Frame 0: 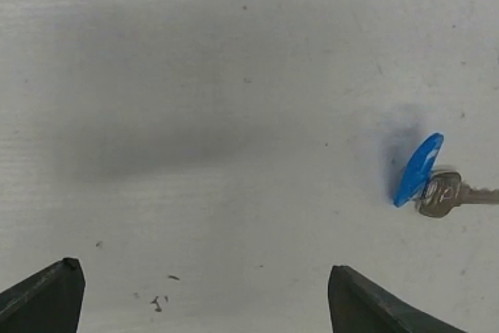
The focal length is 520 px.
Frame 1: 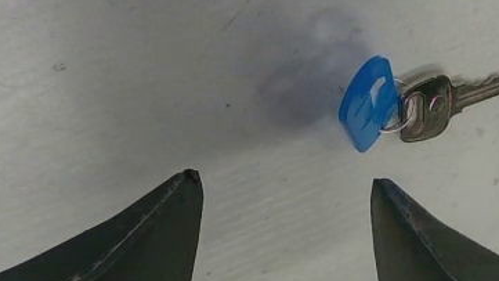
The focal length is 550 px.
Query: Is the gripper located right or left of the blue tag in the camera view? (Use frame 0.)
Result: left
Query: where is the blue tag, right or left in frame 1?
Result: right
